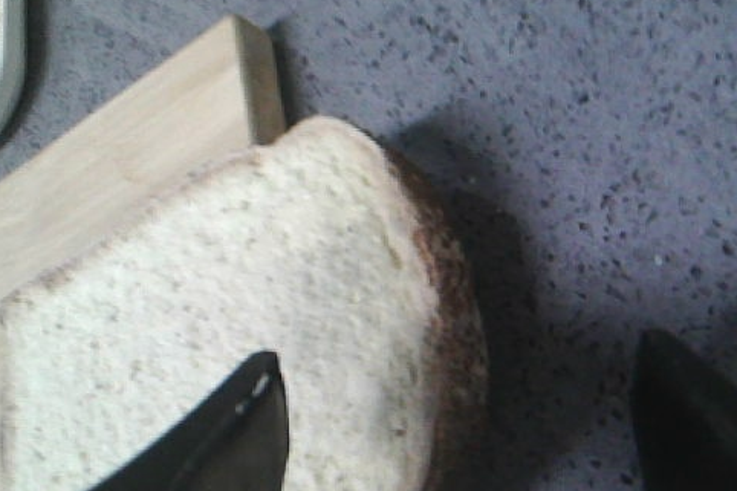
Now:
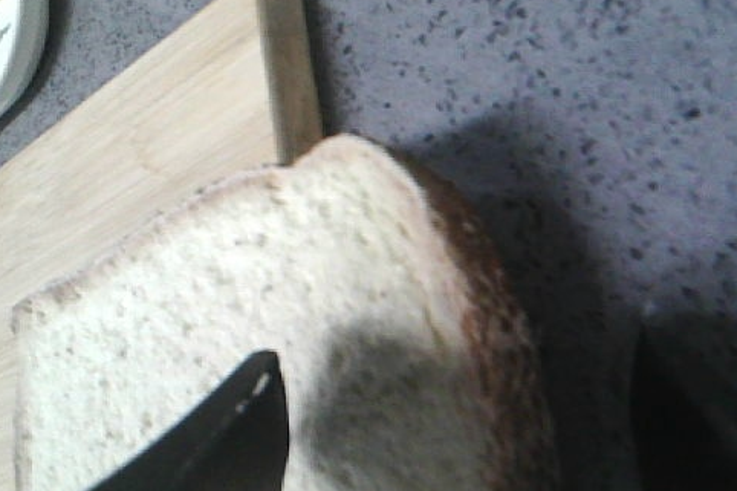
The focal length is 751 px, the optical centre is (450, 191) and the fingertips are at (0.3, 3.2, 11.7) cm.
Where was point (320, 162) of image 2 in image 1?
[297, 139]
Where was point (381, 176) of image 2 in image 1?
[348, 142]
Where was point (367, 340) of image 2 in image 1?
[336, 265]
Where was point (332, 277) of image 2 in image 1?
[307, 223]
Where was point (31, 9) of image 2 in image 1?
[11, 63]
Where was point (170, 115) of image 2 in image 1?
[152, 135]
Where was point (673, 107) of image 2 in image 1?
[570, 96]
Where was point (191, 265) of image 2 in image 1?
[181, 234]
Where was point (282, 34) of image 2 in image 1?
[255, 63]
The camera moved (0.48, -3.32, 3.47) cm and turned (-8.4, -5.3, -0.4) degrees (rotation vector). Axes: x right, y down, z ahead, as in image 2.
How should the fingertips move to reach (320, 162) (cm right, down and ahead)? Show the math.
Same point in image 1: (297, 139)
Lens distortion: small
With the camera's turn undone = (297, 139) rotated by (8.4, 5.3, 0.4) degrees = (367, 27)
Shift in y = 27 - 162 = -135 px
Pixels from centre = 27 - 191 = -164 px
Depth = (focal length * move down - pixels from centre * move ahead) / shift = (751 * (-3.32) - (-164) * 3.47) / (-135) = (-2493.32 - (-569.08)) / (-135) = -1924.24 / (-135) = 14.3 cm
Right of the camera = (x - centre x) * depth / focal length = (320 - 450) * 14.3 / 751 = -2.5 cm
Down from the camera = (y - centre y) * depth / focal length = (162 - 191) * 14.3 / 751 = -0.6 cm
From the fingertips = (right, down, depth) - fingertips = (-2.5, -0.6, 14.3) - (0.3, 3.2, 11.7) = (-2.8, -3.8, 2.6) cm
Would closing now pinch that exact spot? no
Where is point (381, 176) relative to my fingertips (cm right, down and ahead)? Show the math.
Same point in image 1: (348, 142)
Lens distortion: small
With the camera's turn undone = (348, 142) rotated by (8.4, 5.3, 0.4) degrees = (418, 30)
Shift in y = 30 - 176 = -146 px
Pixels from centre = 30 - 191 = -161 px
Depth = (focal length * move down - pixels from centre * move ahead) / shift = (751 * (-3.32) - (-161) * 3.47) / (-146) = (-2493.32 - (-558.67)) / (-146) = -1934.65 / (-146) = 13.3 cm
Right of the camera = (x - centre x) * depth / focal length = (381 - 450) * 13.3 / 751 = -1.2 cm
Down from the camera = (y - centre y) * depth / focal length = (176 - 191) * 13.3 / 751 = -0.3 cm
From the fingertips = (right, down, depth) - fingertips = (-1.2, -0.3, 13.3) - (0.3, 3.2, 11.7) = (-1.5, -3.5, 1.6) cm
Would closing now pinch that exact spot? no
